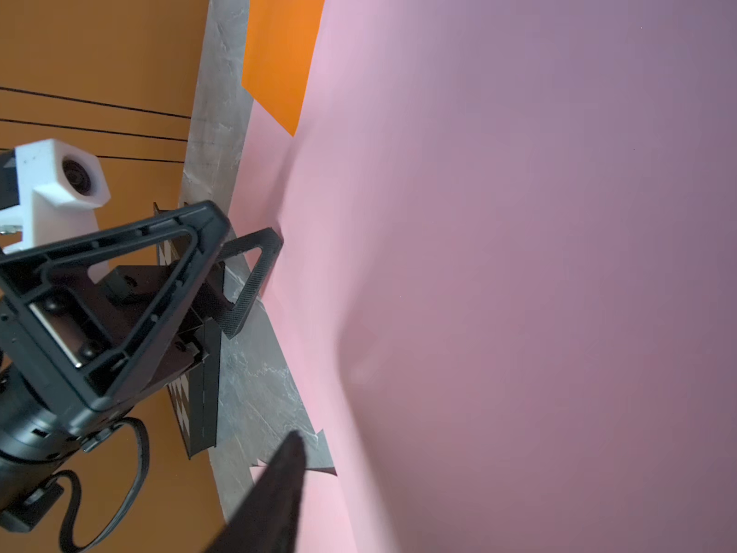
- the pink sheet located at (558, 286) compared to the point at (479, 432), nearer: the pink sheet located at (558, 286)
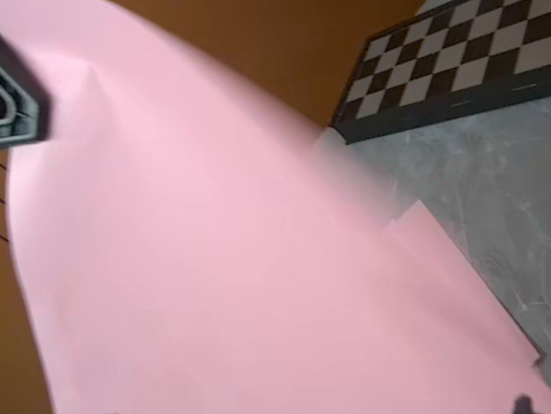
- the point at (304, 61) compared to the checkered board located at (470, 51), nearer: the checkered board located at (470, 51)
